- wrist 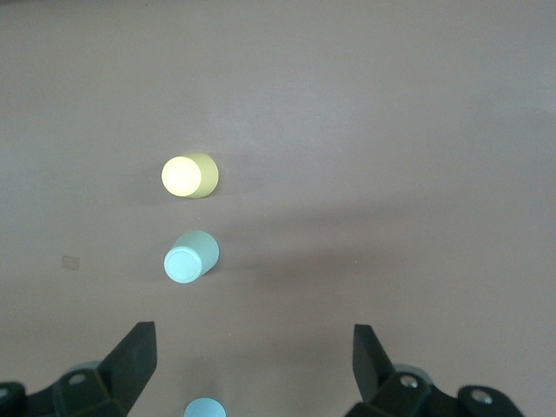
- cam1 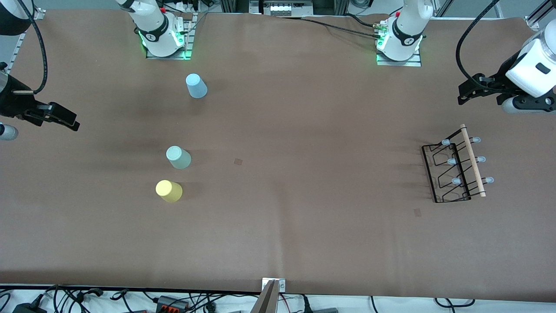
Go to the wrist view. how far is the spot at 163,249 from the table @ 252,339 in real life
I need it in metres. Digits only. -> 0.221
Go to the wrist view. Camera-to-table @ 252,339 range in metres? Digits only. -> 0.592
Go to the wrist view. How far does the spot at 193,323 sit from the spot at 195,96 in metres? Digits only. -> 0.385
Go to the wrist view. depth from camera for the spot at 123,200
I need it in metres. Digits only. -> 0.565
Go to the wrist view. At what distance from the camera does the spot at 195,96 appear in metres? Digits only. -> 0.542
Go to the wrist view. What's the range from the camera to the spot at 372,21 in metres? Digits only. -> 0.523
